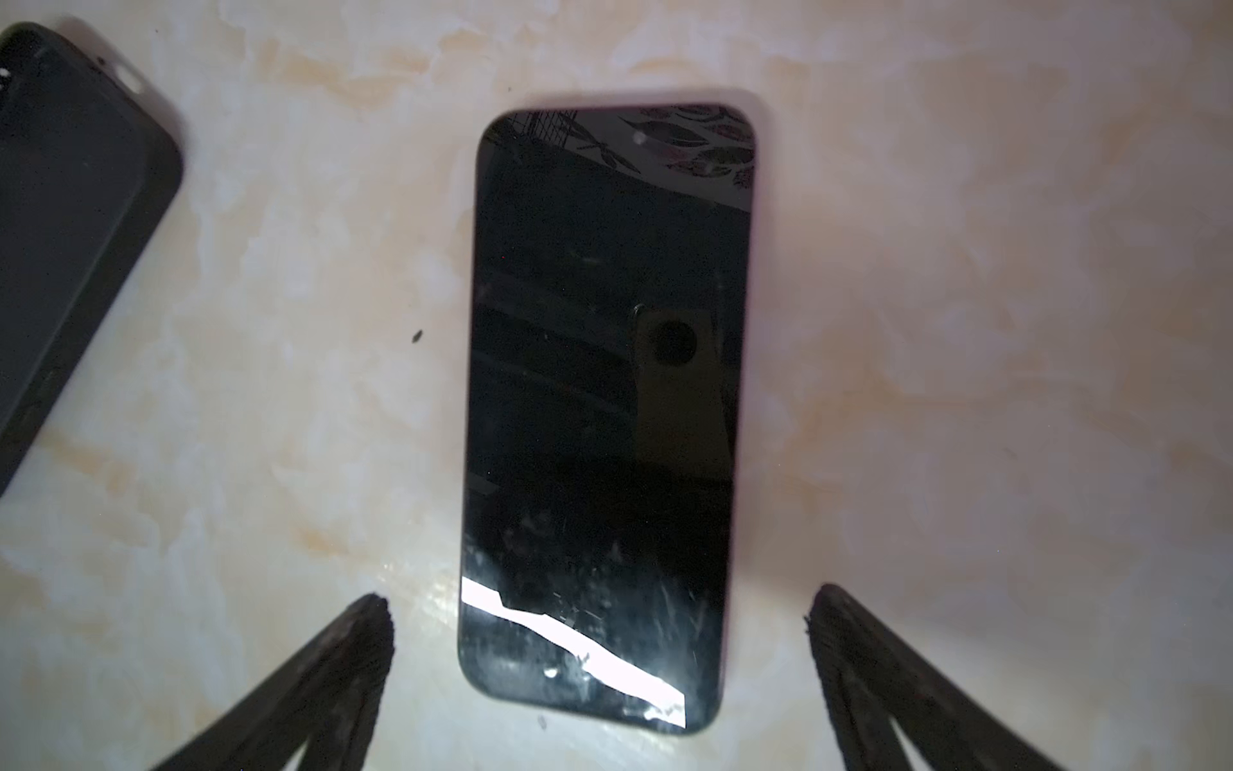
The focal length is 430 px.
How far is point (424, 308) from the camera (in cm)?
12.6
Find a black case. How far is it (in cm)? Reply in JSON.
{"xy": [92, 167], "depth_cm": 13.8}
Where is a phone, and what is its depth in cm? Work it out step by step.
Position in the image: (614, 196)
Opposite edges: (581, 712), (619, 108)
Span in the image = √((619 − 581)² + (712 − 108)²) = 605 px
Physical span ≈ 14.7 cm
Distance = focal length × physical span ÷ span in the image = 430 × 14.7 ÷ 605 = 10.4 cm
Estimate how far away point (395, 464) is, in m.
0.129
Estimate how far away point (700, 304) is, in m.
0.105
